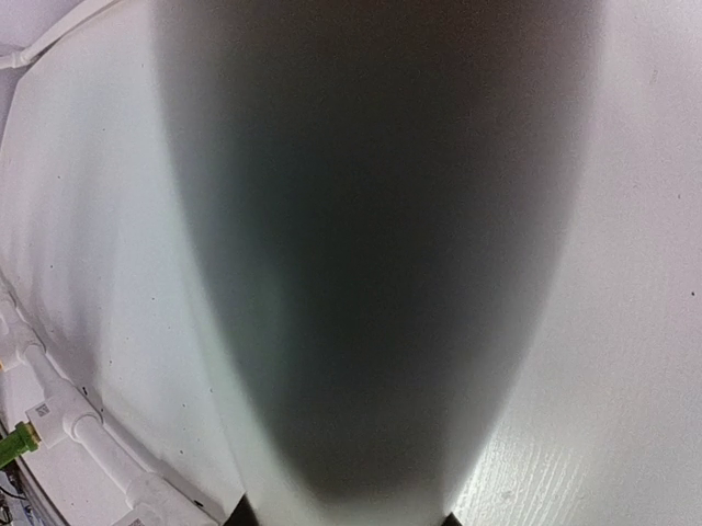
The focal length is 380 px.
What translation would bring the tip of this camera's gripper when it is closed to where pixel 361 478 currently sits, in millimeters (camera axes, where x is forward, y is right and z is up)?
(57, 6, -45)

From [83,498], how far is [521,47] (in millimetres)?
546

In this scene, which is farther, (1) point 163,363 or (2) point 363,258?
(1) point 163,363

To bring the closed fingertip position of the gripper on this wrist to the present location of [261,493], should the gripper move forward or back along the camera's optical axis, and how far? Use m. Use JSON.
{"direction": "back", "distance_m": 0.018}

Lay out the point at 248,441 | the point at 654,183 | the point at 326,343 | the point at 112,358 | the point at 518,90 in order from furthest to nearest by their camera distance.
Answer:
the point at 112,358 > the point at 248,441 > the point at 326,343 > the point at 518,90 > the point at 654,183

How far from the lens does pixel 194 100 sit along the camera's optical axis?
0.22 m

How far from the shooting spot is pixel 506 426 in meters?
0.13

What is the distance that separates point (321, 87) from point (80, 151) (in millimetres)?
279

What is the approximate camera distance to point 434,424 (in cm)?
13.9

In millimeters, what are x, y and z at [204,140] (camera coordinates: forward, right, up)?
(208, -83, 74)

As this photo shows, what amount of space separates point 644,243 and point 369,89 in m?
0.13

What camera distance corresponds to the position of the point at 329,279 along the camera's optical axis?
0.16m

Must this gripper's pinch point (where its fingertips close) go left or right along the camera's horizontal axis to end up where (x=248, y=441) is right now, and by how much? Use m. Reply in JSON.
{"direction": "left", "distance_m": 0.053}

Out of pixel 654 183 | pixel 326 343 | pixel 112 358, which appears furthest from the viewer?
pixel 112 358

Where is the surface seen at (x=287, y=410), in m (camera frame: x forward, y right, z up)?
(0.172, -0.027, -0.071)

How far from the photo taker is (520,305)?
5.07 inches

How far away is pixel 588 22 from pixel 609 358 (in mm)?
137

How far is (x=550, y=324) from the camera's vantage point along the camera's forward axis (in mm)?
123

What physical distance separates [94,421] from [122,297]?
0.358 ft

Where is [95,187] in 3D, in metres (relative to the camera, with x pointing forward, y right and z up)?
(0.274, -0.213, 0.066)

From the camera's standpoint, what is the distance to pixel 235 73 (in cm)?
20.0

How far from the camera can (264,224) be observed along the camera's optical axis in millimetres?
183

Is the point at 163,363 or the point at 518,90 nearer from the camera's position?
the point at 518,90

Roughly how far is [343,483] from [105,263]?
0.24 meters

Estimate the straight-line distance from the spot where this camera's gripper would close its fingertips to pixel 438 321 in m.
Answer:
0.07

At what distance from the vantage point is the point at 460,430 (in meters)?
0.14

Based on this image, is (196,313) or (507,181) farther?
(196,313)
